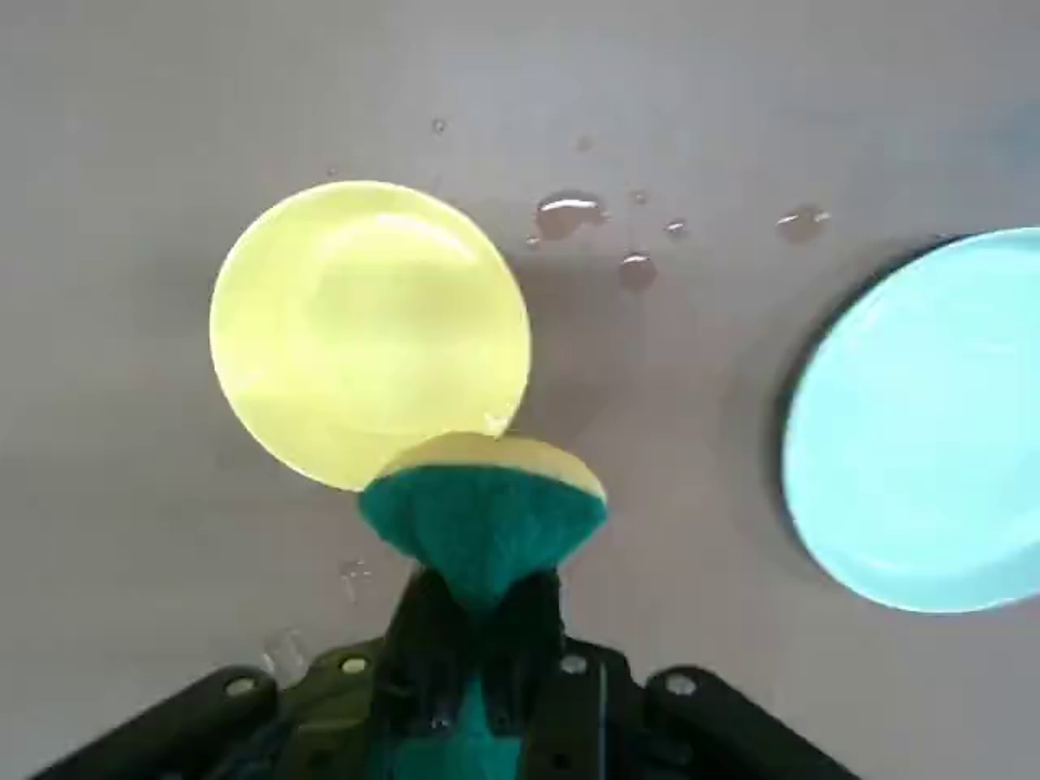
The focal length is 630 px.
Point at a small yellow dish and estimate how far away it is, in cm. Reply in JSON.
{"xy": [369, 332], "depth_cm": 27.3}
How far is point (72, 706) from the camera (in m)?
0.33
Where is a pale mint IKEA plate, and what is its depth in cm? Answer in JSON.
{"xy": [912, 454], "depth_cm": 30.1}
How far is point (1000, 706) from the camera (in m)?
0.35
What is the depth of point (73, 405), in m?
0.28
